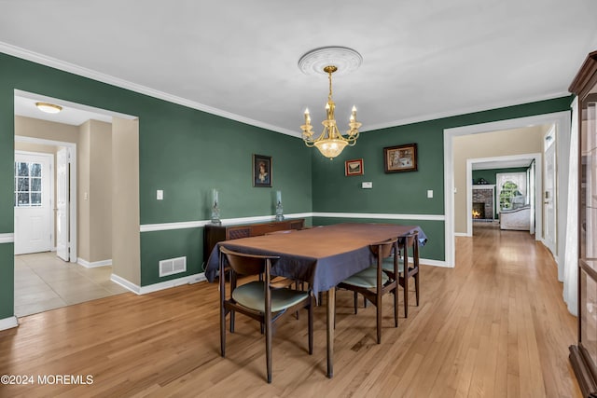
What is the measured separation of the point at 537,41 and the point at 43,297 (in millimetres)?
5643

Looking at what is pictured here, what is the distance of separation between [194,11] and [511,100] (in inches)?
165

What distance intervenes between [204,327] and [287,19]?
263cm

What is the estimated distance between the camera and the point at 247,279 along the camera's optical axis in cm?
399

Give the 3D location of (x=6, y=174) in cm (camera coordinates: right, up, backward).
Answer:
(-261, 22, -245)

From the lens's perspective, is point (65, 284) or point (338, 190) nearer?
point (65, 284)

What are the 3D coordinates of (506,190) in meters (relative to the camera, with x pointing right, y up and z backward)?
(9.48, 0.38, -12.50)

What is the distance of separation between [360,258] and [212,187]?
275 centimetres

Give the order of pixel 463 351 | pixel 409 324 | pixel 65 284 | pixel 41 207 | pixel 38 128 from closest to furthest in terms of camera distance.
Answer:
pixel 463 351 < pixel 409 324 < pixel 65 284 < pixel 38 128 < pixel 41 207

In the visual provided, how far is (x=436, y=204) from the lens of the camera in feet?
15.1

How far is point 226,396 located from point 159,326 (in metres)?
1.21

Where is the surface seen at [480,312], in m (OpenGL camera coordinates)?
(1.79, -1.12, -2.71)

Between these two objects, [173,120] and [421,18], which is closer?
[421,18]

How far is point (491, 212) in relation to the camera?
41.5ft

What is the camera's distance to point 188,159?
3797 mm

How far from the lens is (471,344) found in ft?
6.97

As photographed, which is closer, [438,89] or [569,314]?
[569,314]

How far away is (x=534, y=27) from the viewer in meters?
2.20

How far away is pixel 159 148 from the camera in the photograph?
3.49 meters

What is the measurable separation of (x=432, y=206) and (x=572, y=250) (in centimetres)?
199

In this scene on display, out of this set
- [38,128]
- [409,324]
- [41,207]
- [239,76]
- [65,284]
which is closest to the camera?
[409,324]

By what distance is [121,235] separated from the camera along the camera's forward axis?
12.0ft

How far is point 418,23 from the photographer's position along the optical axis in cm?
213
